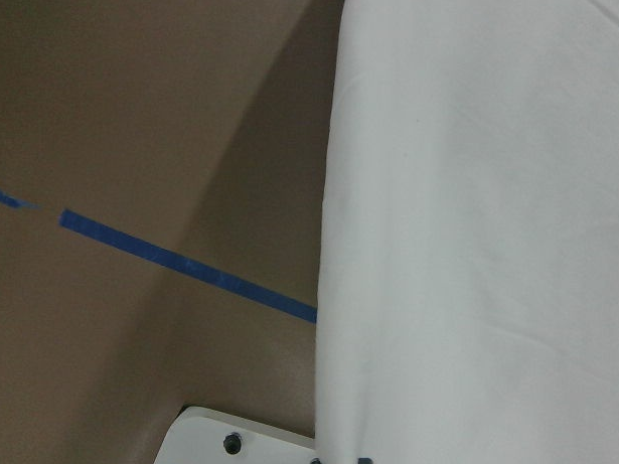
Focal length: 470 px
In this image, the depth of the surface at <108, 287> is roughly 30 cm.
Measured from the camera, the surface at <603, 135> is 34 cm away.
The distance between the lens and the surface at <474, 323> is 31 cm.
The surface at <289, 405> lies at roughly 33 cm from the camera.
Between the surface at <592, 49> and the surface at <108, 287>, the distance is 37 cm.
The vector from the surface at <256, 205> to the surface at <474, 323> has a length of 17 cm.
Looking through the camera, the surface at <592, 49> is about 33 cm away.
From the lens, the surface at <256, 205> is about 31 cm away.
